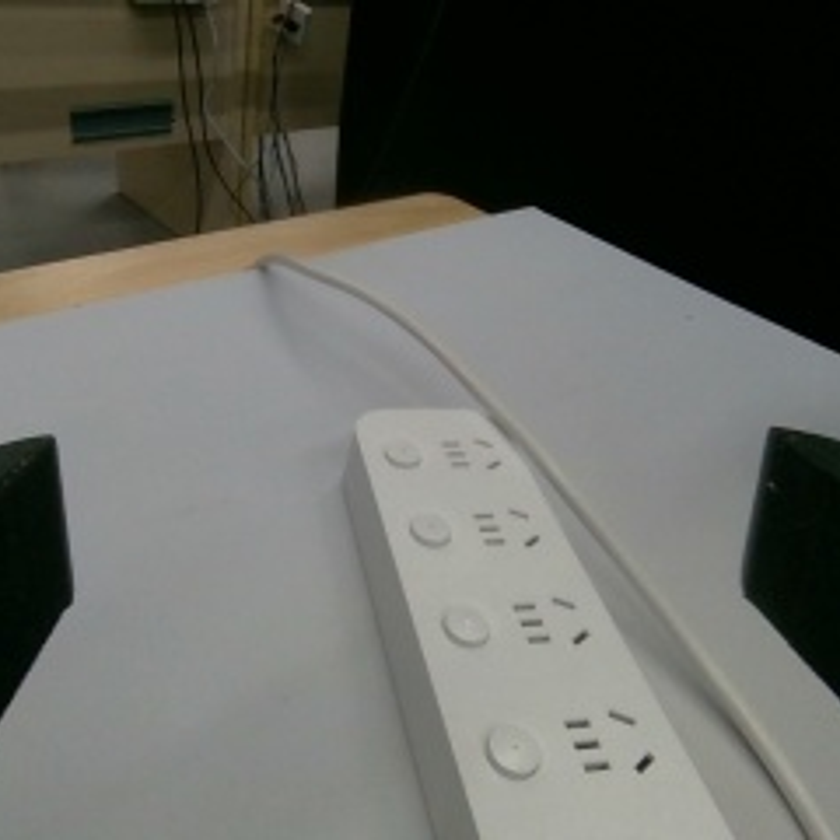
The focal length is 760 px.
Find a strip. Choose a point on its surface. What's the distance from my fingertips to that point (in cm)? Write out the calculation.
Where the fingertips would meet: pixel (390, 470), depth ≈ 11.4 cm
Strip: pixel (512, 645), depth ≈ 23.3 cm
Forward = object depth - fingertip depth = 23.3 - 11.4 = 11.9 cm
Right of the fingertips ≈ 4.8 cm
Down from the fingertips ≈ 6.2 cm
Distance = √(forward² + right² + down²) = √(11.9² + 4.8² + 6.2²) = 14.3 cm
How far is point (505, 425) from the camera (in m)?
0.318
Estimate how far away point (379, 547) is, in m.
0.269
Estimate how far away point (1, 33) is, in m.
1.224
